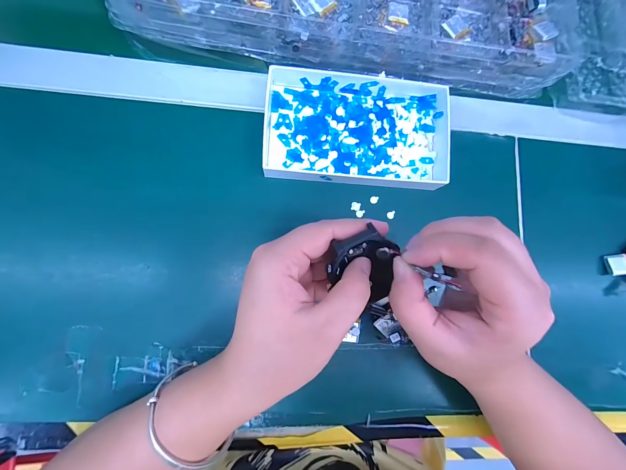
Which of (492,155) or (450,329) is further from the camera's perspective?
(492,155)

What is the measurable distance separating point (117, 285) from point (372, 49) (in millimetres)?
328

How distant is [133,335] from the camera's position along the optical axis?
0.24 metres

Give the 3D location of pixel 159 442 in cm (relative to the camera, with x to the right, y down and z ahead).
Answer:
(-8.8, 11.9, 16.0)

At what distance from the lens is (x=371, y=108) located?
283 mm

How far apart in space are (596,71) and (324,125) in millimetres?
323

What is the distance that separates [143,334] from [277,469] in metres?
0.19

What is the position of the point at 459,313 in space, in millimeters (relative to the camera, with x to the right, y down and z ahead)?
(83, 45, 159)

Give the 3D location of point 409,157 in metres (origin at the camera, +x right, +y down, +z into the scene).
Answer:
(0.098, -0.079, 0.282)

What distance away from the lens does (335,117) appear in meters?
0.28

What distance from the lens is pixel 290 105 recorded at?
0.909 feet

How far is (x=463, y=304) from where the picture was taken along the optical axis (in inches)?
6.29

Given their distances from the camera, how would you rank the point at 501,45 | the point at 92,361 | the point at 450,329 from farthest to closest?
the point at 501,45 > the point at 92,361 > the point at 450,329

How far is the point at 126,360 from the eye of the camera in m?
0.23

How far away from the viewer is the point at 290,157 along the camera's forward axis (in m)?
0.27

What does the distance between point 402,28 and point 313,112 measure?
11.8 centimetres

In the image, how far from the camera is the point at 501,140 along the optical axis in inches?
11.88

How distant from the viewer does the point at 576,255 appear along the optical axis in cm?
31.0

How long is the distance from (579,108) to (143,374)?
1.672ft

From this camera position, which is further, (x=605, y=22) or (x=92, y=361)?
(x=605, y=22)

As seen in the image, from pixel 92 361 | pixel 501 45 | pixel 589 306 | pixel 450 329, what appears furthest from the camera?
pixel 589 306

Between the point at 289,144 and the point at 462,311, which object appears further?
the point at 289,144

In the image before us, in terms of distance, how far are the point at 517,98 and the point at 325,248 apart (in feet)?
1.03
